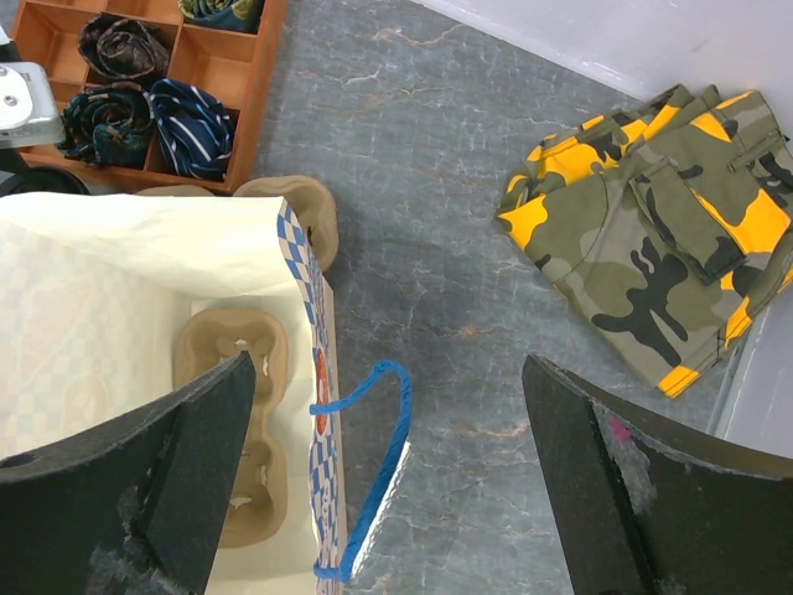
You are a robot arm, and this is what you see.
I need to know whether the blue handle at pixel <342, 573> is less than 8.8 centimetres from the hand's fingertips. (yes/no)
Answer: no
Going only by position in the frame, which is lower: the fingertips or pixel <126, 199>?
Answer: the fingertips
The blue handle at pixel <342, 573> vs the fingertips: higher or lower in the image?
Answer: lower
